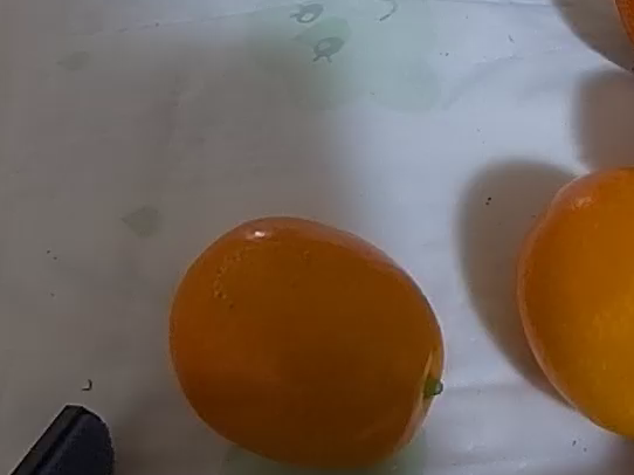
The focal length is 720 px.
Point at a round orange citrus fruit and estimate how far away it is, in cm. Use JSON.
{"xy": [304, 339], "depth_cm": 9.3}
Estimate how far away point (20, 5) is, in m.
0.18
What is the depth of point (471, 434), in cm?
11.3
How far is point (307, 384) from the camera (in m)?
0.09
